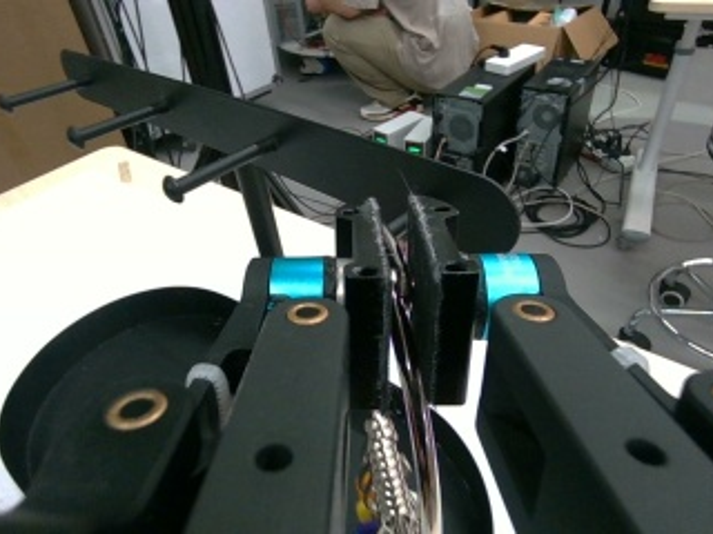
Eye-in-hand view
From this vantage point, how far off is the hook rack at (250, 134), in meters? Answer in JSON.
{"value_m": 0.173}

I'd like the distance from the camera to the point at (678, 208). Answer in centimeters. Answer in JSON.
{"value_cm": 145.3}

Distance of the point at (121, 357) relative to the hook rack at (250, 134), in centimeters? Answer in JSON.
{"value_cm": 23.3}

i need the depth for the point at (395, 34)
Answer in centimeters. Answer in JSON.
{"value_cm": 189.3}

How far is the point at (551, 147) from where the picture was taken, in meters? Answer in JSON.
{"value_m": 1.492}

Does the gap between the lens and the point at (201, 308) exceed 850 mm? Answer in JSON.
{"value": false}

